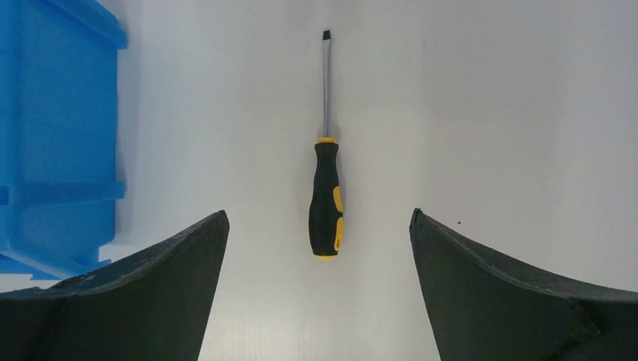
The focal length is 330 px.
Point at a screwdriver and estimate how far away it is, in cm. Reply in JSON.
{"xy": [326, 207], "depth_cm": 26.8}
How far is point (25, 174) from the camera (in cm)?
19.6
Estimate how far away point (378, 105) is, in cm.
29.2
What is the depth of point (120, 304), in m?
0.071
